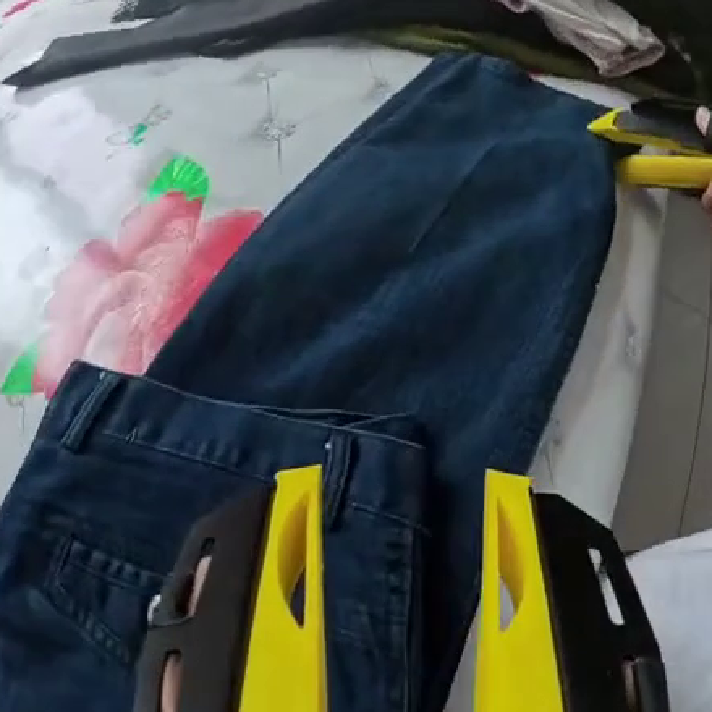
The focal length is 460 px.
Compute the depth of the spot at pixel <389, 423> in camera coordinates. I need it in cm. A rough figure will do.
Its depth is about 26 cm.
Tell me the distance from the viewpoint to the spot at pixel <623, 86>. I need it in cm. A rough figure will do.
About 47 cm from the camera.
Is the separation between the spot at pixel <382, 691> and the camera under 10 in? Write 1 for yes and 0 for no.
1
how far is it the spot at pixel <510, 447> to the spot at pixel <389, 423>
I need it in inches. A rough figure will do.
Close to 3 in.
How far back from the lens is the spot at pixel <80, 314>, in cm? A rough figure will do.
The spot at pixel <80, 314> sits about 34 cm away.
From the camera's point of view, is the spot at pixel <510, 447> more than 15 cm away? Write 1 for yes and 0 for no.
1
